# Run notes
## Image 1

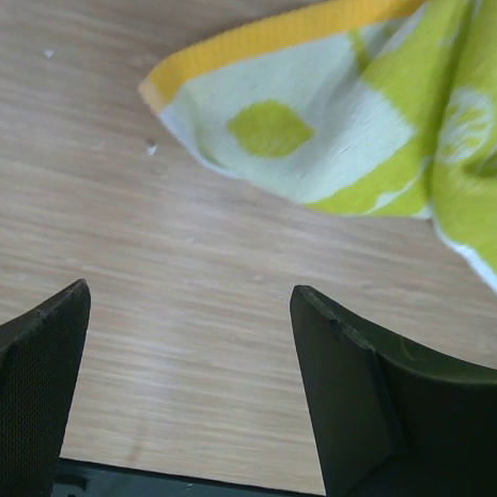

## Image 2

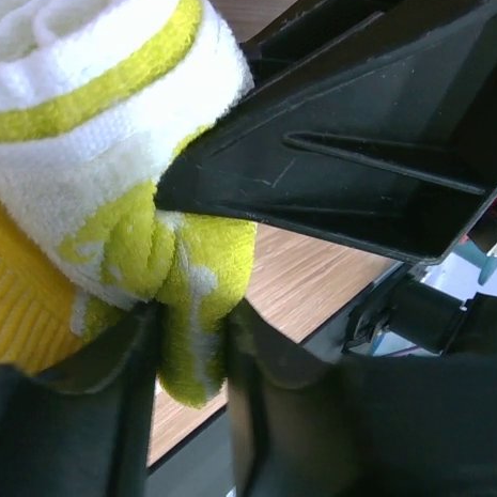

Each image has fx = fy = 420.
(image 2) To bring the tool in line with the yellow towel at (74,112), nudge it left.
